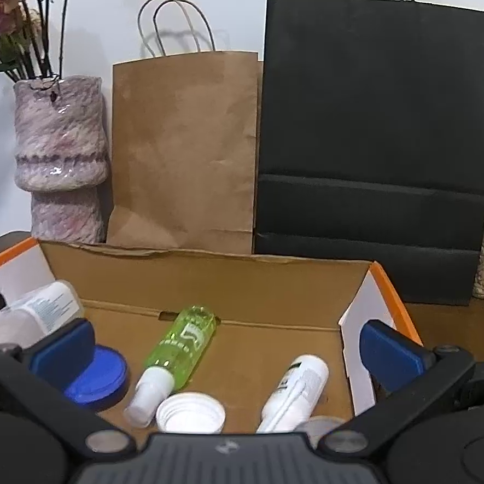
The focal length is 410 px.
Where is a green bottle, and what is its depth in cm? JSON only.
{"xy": [174, 358], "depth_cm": 27.3}
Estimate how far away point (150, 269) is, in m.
0.38
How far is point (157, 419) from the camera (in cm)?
23.1
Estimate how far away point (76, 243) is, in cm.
38.2
